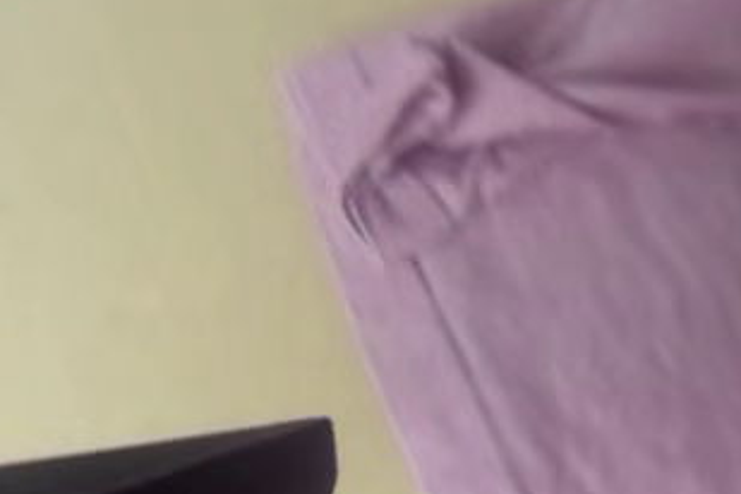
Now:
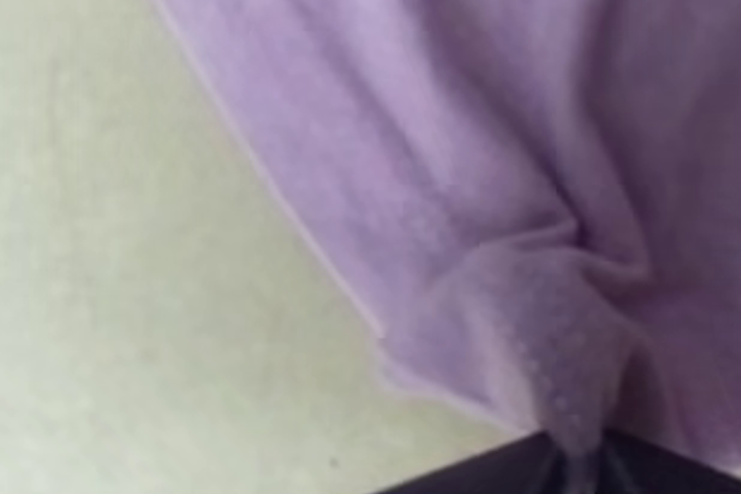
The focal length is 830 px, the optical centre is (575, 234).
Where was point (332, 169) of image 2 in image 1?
out of view
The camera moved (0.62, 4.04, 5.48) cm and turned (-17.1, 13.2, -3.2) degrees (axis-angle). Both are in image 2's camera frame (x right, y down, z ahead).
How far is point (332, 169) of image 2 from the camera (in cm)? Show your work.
In image 1: out of view, so can't triangulate
Depth by eye ≈ 14.2 cm
